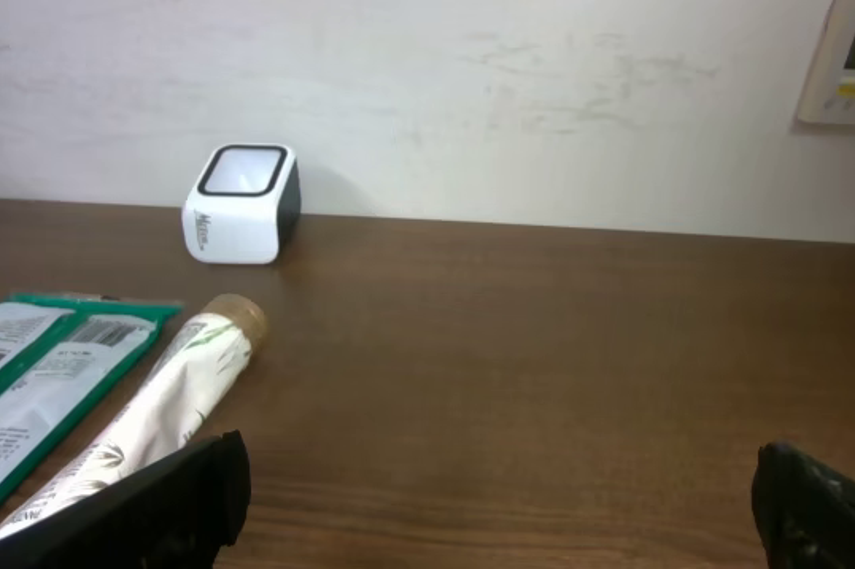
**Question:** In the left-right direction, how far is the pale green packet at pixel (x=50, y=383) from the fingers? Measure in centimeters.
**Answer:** left: 28.3 centimeters

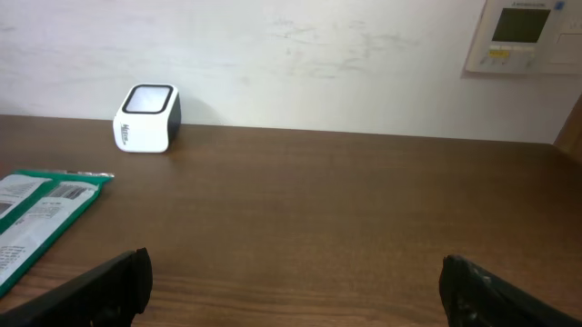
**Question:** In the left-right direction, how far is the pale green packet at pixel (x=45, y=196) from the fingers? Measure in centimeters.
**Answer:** left: 30.6 centimeters

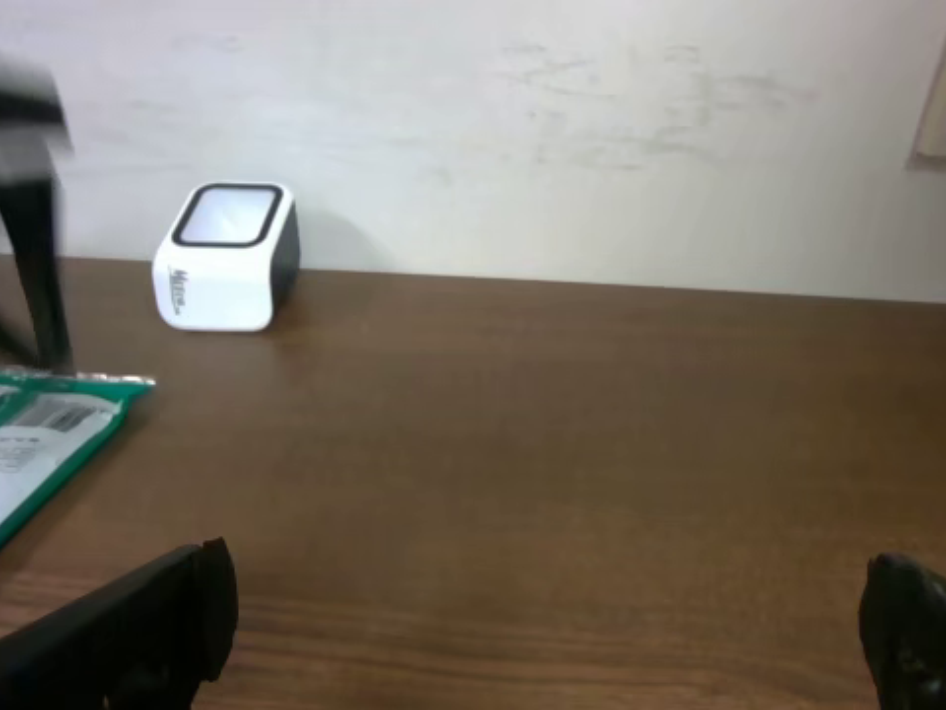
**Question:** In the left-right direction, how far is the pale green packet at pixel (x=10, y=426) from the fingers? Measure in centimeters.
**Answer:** left: 30.3 centimeters

